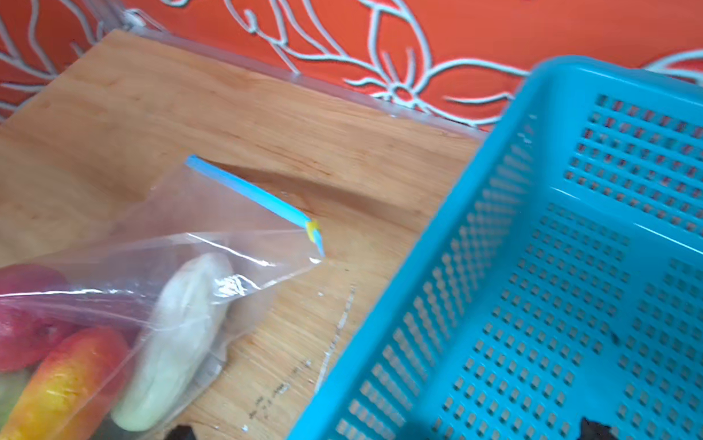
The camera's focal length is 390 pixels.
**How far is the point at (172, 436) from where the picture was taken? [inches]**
3.6 inches, roughly.

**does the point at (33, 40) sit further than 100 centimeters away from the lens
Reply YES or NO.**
NO

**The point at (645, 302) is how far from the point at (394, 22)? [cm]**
32.1 centimeters

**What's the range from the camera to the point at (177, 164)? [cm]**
Approximately 45.5 centimeters.

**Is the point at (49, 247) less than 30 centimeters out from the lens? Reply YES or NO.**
NO

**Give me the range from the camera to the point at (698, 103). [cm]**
About 23.4 centimeters from the camera.

